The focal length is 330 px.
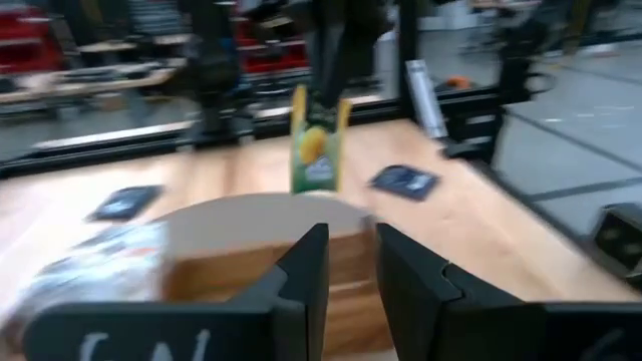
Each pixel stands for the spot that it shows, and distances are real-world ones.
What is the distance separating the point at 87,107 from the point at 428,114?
408.0 cm

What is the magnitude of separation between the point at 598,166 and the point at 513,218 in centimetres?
226.9

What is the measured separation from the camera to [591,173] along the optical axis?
1.953 m

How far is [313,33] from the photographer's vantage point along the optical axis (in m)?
0.242

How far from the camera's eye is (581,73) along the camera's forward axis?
3895mm

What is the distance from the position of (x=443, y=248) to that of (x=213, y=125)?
442mm

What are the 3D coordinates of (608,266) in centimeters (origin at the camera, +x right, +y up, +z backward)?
(23.6, -6.9, -26.6)

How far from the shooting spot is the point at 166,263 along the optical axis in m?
0.242

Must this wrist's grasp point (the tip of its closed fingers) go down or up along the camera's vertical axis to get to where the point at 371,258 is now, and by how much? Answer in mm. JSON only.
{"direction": "down", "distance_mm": 40}

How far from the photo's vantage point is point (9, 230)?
1.327 feet

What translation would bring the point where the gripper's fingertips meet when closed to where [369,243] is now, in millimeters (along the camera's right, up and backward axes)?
(25, -27, -141)

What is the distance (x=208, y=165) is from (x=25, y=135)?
11.957 feet

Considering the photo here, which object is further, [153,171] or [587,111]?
[587,111]

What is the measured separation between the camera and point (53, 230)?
0.396 metres

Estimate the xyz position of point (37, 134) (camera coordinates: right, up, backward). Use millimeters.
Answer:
(-2696, 457, -3028)

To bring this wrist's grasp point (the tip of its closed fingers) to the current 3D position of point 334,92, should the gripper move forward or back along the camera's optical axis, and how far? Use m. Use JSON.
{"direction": "forward", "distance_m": 0.132}

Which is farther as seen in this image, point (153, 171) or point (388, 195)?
point (153, 171)

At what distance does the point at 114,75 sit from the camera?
5.748 ft

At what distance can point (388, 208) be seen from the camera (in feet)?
1.237

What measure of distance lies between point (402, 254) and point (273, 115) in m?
0.591

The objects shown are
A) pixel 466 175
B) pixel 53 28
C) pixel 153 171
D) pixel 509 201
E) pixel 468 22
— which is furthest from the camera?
pixel 468 22

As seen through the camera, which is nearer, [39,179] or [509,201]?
[509,201]

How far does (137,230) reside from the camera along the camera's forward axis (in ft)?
0.805

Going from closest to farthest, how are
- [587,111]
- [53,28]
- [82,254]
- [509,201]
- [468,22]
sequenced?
1. [82,254]
2. [509,201]
3. [587,111]
4. [53,28]
5. [468,22]

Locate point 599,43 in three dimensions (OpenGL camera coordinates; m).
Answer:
(3.475, 1.761, -4.052)

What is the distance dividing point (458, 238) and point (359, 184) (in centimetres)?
15.0

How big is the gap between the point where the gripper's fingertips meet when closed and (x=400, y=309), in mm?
33
